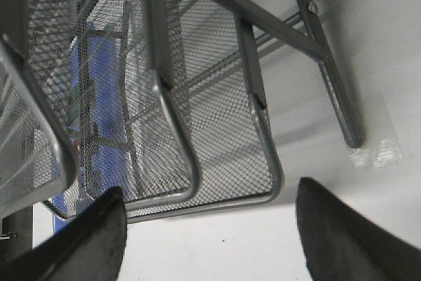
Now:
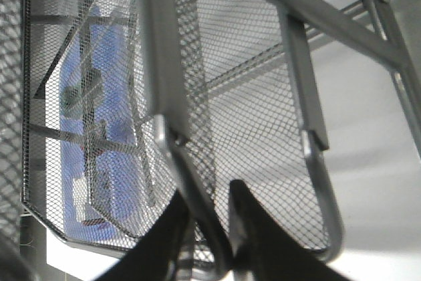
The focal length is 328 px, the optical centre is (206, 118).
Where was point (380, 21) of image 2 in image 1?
[311, 28]
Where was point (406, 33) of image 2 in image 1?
[330, 37]
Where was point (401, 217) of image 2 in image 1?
[331, 171]
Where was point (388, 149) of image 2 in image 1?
[321, 122]
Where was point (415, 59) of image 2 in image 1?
[336, 55]
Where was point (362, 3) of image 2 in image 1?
[298, 15]
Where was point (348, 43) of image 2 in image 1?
[285, 40]
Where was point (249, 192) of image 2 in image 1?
on the gripper
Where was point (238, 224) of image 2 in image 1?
on the gripper
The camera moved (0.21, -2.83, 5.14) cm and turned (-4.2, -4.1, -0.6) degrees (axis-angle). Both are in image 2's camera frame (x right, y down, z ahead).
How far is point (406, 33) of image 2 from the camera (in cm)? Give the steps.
Match in image 1: (330, 37)
Lens distortion: small
Corrected for the turn = (330, 37) rotated by (4.2, 4.1, 0.6) degrees = (362, 10)
Parallax in x = 362 − 406 = -44 px
Pixels from centre = 362 − 206 = 156 px
Depth = (focal length × move right − pixels from centre × move ahead) / parallax = (328 × 0.21 − 156 × 5.14) / (-44) = (68.88 − 801.84) / (-44) = -732.96 / (-44) = 16.7 cm
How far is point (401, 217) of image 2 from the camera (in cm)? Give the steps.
Match in image 1: (331, 171)
Lens distortion: small
Corrected for the turn = (331, 171) rotated by (4.2, 4.1, 0.6) degrees = (357, 149)
Parallax in y = 149 − 217 = -68 px
Pixels from centre = 149 − 118 = 31 px
Depth = (focal length × move down − pixels from centre × move ahead) / parallax = (328 × (-2.83) − 31 × 5.14) / (-68) = (-928.24 − 159.34) / (-68) = -1087.58 / (-68) = 16.0 cm
